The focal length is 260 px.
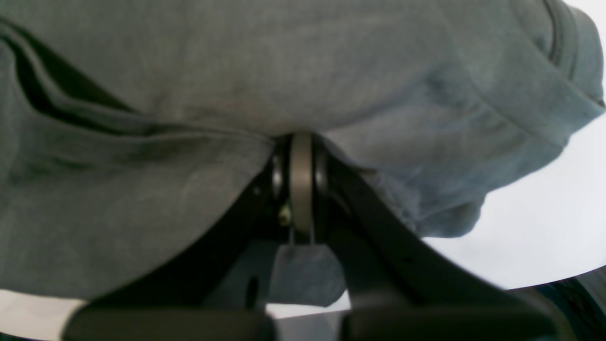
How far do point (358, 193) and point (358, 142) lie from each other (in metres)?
0.043

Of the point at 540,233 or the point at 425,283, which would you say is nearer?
the point at 425,283

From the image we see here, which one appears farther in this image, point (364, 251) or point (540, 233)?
point (540, 233)

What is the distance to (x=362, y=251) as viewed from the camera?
0.228 ft

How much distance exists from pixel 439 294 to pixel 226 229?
0.051 m

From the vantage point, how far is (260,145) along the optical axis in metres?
0.117

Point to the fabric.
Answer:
(236, 71)

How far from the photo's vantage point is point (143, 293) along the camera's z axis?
4.9cm

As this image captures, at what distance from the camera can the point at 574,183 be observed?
0.212 metres

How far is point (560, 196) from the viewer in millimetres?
218

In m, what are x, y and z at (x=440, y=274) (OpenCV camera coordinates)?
(0.029, 0.022, 0.055)

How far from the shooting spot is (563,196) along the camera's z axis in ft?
0.718

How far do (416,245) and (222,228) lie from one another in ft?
0.160

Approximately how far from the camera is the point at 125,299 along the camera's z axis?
0.157 feet

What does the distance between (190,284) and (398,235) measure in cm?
4.9

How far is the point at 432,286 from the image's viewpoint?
0.169 ft

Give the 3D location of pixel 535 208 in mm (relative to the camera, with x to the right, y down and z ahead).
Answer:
(198, 32, 219)
